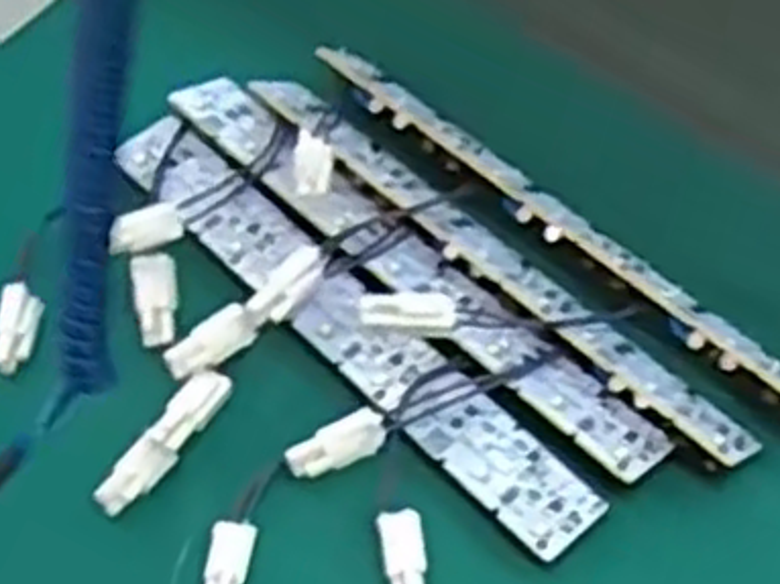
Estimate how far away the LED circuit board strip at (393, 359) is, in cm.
39.8
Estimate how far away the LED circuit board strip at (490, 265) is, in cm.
40.2
